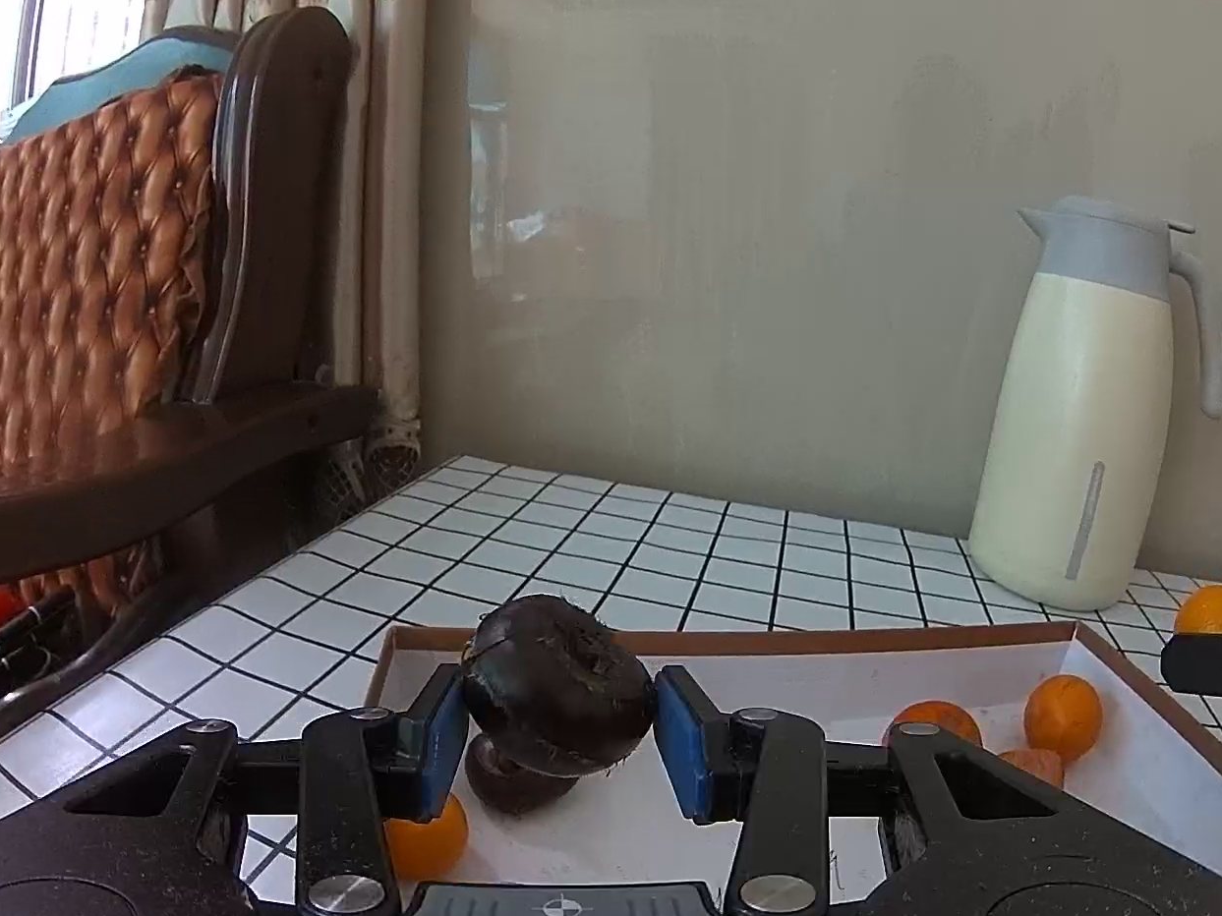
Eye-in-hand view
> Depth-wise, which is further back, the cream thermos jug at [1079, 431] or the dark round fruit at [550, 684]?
The cream thermos jug.
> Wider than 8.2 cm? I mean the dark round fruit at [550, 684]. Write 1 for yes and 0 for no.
0
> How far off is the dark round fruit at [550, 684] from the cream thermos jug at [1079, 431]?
About 41.5 cm.
